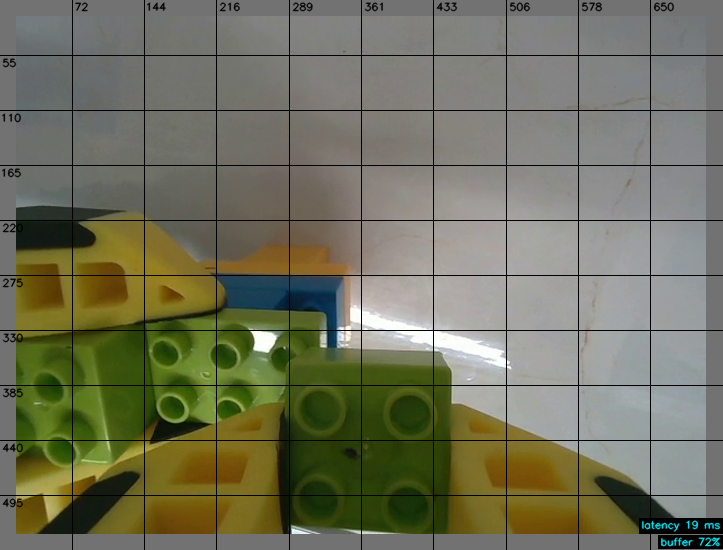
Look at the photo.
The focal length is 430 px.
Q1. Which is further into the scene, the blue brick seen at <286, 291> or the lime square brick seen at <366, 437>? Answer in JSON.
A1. {"value": "blue brick"}

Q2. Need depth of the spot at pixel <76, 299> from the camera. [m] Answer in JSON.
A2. {"value_m": 0.097}

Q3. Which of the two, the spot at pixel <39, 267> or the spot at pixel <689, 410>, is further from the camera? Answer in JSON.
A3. {"value": "spot at pixel <689, 410>"}

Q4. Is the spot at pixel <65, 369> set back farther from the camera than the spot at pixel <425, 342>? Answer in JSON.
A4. {"value": false}

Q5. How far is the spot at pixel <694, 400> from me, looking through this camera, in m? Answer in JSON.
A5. {"value_m": 0.213}

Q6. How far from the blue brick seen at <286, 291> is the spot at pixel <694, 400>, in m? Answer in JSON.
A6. {"value_m": 0.219}

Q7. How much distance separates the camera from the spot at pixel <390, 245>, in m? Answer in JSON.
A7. {"value_m": 0.207}

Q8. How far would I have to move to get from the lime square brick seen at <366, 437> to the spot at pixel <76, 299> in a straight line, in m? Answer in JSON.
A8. {"value_m": 0.074}

